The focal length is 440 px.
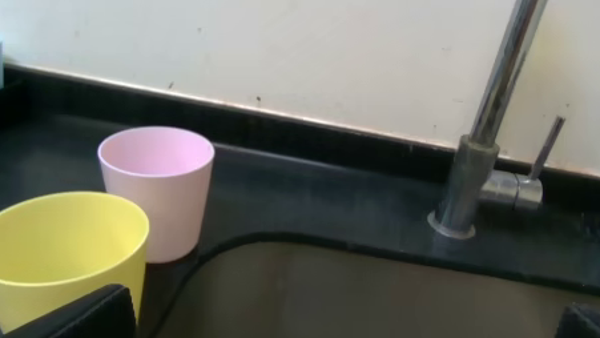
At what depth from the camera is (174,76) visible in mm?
512

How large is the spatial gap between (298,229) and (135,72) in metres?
0.276

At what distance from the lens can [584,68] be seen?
45.0cm

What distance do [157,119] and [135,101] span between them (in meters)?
0.030

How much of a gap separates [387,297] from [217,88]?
29.7 centimetres

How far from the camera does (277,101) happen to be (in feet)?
1.673

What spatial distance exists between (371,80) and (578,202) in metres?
0.295

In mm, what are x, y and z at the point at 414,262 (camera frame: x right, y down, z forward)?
(104, 85, 387)

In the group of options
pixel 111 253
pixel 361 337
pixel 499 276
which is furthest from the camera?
pixel 361 337

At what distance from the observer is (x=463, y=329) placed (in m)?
0.409

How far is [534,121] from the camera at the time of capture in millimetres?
483

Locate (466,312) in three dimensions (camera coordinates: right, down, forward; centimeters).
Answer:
(15.9, 13.6, 40.1)

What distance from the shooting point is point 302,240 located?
0.391 metres

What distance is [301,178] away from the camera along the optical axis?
47.5cm

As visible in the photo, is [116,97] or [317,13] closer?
[317,13]

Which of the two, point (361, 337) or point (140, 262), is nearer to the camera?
point (140, 262)

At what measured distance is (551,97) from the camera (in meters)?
0.468

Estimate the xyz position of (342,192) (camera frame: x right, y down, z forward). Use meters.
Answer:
(0.046, 0.025, 0.464)

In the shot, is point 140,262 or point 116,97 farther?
point 116,97

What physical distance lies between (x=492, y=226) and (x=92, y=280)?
0.377 metres

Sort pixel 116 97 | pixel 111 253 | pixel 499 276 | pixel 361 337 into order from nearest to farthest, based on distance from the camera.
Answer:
pixel 111 253
pixel 499 276
pixel 361 337
pixel 116 97

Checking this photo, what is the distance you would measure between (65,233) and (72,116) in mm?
303

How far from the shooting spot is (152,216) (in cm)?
31.1
